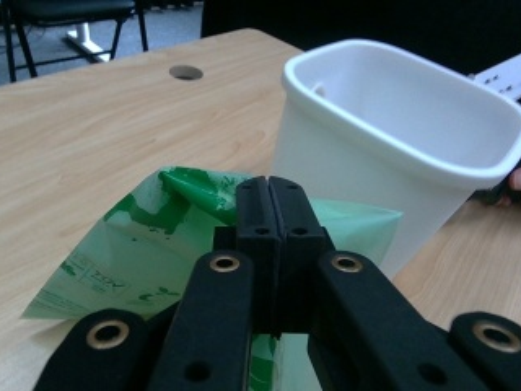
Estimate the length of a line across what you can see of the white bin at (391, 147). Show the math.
Physical size: about 12.1 cm
Edge pixels: (301, 54), (465, 200)
Size in pixels = sqrt((465 - 301)^2 + (200 - 54)^2) = 220 px
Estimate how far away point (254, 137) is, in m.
0.421
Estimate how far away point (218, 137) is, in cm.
41.0
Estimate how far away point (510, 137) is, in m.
0.199
